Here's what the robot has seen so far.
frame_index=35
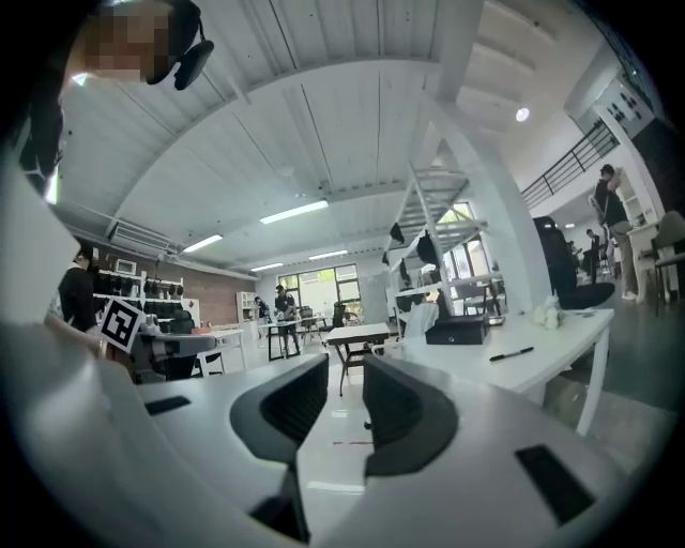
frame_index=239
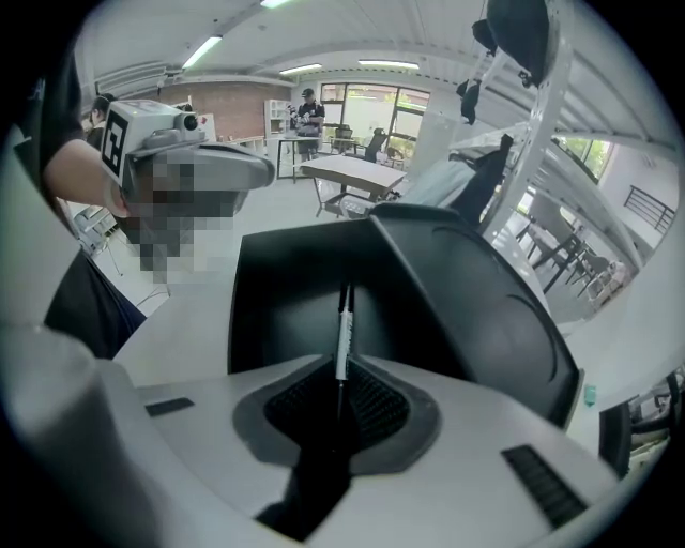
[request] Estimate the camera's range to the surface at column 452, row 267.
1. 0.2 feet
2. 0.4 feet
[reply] 2
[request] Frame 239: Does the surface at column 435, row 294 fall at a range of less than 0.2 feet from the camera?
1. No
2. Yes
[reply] 1
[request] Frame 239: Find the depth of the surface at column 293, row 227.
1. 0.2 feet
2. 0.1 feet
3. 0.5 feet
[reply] 3
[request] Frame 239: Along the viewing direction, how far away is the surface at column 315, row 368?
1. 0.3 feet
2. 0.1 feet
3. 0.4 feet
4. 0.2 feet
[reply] 1
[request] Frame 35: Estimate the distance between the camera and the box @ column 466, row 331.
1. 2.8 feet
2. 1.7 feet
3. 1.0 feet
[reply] 2
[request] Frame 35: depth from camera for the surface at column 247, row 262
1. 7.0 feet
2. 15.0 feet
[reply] 2
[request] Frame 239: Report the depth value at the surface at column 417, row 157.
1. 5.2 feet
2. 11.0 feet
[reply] 2
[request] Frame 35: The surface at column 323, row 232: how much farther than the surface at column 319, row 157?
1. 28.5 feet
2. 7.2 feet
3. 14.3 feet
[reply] 2
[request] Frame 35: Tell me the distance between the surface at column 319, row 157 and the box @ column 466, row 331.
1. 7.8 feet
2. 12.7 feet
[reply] 1
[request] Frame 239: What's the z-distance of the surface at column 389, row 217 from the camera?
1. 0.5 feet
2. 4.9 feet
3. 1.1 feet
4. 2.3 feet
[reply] 1
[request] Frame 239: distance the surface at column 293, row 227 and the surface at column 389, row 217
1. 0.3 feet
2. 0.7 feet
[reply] 1
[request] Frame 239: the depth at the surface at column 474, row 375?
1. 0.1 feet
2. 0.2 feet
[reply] 2
